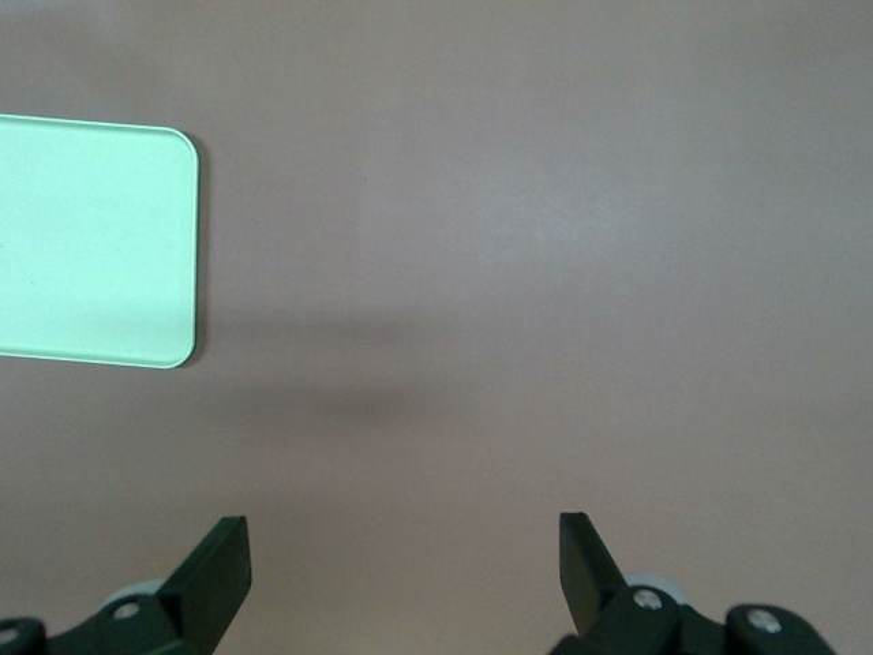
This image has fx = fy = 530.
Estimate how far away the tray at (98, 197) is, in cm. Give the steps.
Real size ≈ 26.9 cm
Opposite edges: (95, 362), (99, 123)
Apparent size = √((99 - 95)² + (362 - 123)²) = 239 px
Distance = focal length × real size / apparent size = 530 × 26.9 / 239 = 59.7 cm
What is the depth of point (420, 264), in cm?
58.6
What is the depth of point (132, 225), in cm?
58.8
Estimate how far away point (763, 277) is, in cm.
57.7
